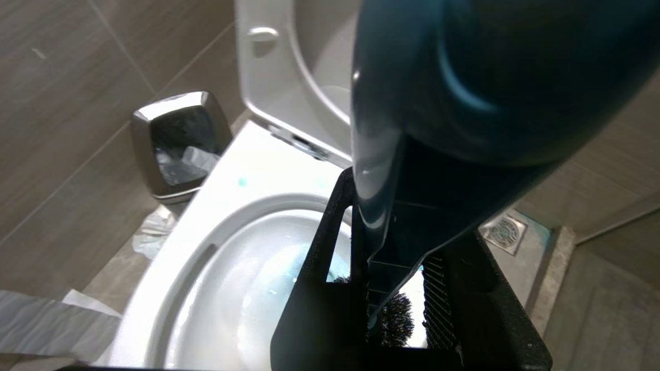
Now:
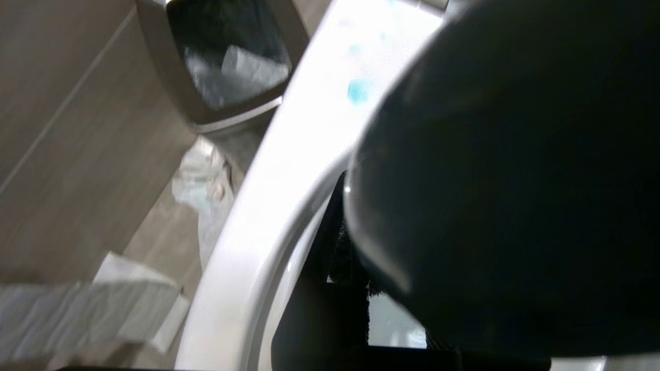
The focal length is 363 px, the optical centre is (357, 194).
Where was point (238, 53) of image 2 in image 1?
[194, 151]
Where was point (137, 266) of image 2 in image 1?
[94, 300]
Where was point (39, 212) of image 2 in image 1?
[32, 249]
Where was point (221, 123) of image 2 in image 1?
[173, 194]
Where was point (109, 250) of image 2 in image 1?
[72, 288]
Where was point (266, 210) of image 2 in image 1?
[186, 240]
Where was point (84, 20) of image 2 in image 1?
[95, 128]
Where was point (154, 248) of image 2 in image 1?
[110, 288]
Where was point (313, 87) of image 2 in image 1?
[220, 178]
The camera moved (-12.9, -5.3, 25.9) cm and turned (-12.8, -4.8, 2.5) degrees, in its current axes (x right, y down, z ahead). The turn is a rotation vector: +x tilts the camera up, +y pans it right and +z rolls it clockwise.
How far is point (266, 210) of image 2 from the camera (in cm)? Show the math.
Match in image 1: (186, 240)
Lens distortion: small
Without the rotation = (186, 240) rotated by (12.8, 4.8, -2.5) degrees = (223, 165)
Shift in y = 165 - 210 = -45 px
Pixels from centre = 165 - 194 = -29 px
Depth = (focal length * move down - pixels from centre * move ahead) / shift = (363 * (-5.3) - (-29) * 25.9) / (-45) = (-1923.9 - (-751.1)) / (-45) = -1172.8 / (-45) = 26.1 cm
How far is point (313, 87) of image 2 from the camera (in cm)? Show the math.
Match in image 1: (220, 178)
Lens distortion: small
Without the rotation = (220, 178) rotated by (12.8, 4.8, -2.5) degrees = (248, 102)
Shift in x = 248 - 313 = -65 px
Pixels from centre = 248 - 357 = -109 px
Depth = (focal length * move right - pixels from centre * move ahead) / shift = (363 * (-12.9) - (-109) * 25.9) / (-65) = (-4682.7 - (-2823.1)) / (-65) = -1859.6 / (-65) = 28.6 cm
